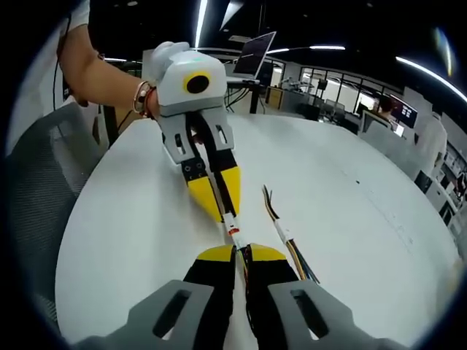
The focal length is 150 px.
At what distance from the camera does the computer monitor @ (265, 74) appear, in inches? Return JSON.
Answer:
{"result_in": 197.7}
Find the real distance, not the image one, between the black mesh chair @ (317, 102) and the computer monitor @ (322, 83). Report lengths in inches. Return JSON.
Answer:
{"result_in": 34.6}
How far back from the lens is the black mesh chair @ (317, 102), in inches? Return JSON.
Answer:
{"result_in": 169.2}
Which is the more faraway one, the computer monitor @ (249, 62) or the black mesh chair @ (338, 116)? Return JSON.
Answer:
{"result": "black mesh chair"}
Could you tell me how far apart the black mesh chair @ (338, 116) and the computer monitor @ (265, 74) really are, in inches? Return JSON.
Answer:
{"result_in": 127.1}
